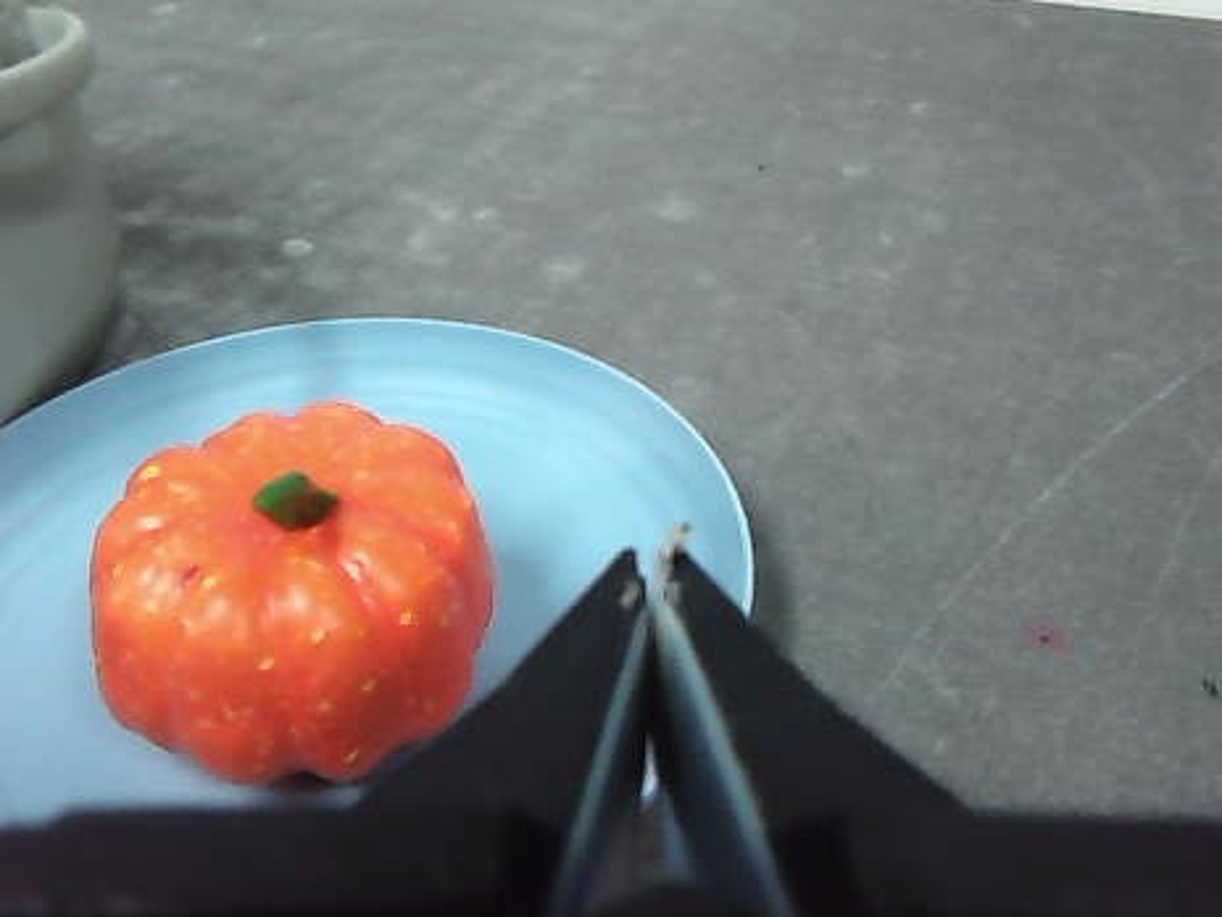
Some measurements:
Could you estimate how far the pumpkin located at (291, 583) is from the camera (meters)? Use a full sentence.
The camera sees the pumpkin located at (291, 583) at a depth of 0.221 meters.
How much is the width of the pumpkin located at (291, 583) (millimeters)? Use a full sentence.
A gripper closing on the pumpkin located at (291, 583) needs an opening of about 75 millimeters.
